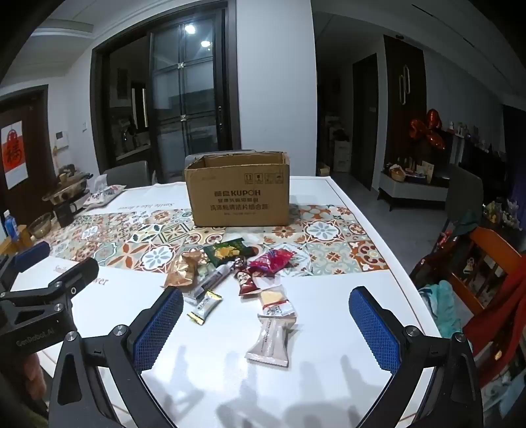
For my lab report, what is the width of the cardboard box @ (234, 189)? 23.1 cm.
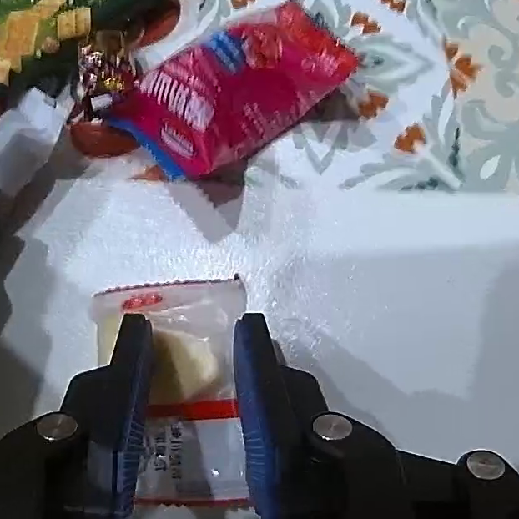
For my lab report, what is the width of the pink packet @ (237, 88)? 3.7 cm.
